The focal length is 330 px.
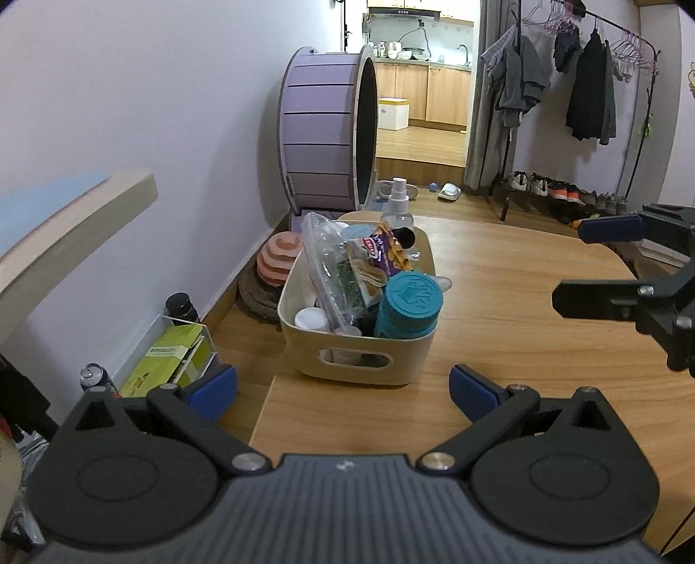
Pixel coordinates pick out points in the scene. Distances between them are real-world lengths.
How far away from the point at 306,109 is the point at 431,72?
2.650 metres

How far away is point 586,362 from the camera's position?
0.297 meters

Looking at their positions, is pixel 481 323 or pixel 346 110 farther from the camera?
pixel 346 110

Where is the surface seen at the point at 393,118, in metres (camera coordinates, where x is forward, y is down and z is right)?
(2.860, -1.713, 0.487)

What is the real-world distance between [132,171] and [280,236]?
3.351 feet

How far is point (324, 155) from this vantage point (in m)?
1.059

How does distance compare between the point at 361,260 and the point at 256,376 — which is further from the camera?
the point at 256,376

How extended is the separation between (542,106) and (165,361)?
2333 millimetres

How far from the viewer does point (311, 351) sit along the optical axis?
26.6 centimetres

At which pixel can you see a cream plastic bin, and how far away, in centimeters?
(354,362), 27.9 centimeters

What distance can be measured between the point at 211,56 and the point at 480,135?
1619 mm

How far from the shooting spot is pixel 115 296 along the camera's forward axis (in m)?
0.607

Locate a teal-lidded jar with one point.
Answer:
(412, 303)

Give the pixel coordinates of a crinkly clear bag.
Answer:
(335, 269)

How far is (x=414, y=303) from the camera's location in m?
0.228

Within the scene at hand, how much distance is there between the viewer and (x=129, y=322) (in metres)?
0.662

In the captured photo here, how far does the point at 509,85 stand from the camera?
130.9cm

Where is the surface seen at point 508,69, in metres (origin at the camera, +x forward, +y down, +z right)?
(1.269, -1.196, 0.878)

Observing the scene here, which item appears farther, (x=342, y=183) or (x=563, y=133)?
(x=563, y=133)

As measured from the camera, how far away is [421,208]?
179.7cm

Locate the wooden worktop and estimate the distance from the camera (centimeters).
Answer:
(513, 312), 36.8 centimeters
